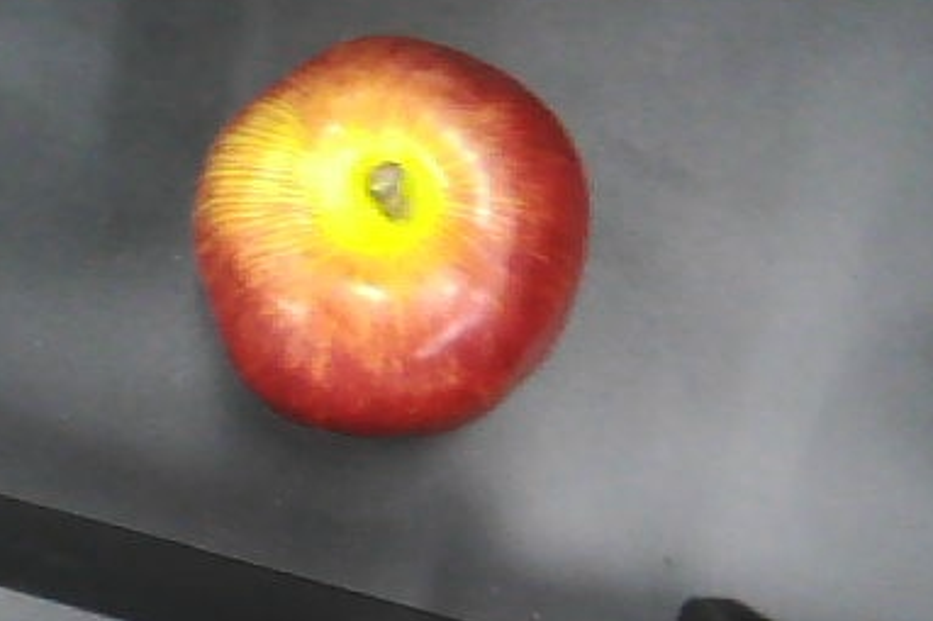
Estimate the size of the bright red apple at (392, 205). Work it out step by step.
True span ~ 7.3 cm
Opposite edges: (392, 37), (392, 432)
Span in the image = 432 - 37 = 395 px
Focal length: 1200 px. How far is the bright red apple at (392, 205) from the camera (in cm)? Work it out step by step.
Depth = focal length * true span / span in the image = 1200 * 7.3 / 395 = 22.2 cm
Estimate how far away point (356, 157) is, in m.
0.215
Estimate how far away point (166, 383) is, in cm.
30.0
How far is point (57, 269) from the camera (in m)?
0.304
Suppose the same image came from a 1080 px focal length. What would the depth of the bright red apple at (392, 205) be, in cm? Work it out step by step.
Depth = focal length * true span / span in the image = 1080 * 7.3 / 395 = 20.0 cm
